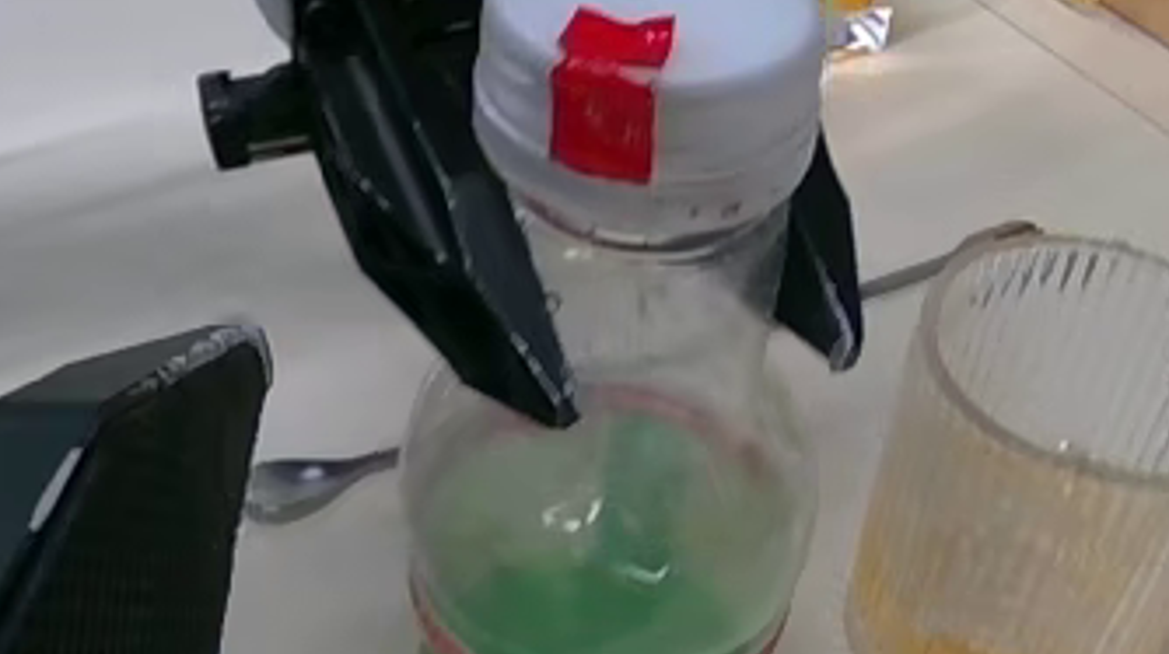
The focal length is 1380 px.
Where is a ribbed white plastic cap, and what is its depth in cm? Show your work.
Location: (691, 145)
Edge pixels: (478, 66), (820, 89)
Size in the image = sqrt((820 - 478)^2 + (89 - 66)^2) = 343 px
True size ≈ 3.7 cm
Distance = focal length * true size / size in the image = 1380 * 3.7 / 343 = 14.9 cm
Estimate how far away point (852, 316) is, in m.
0.19
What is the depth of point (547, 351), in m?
0.17
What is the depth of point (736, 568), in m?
0.18
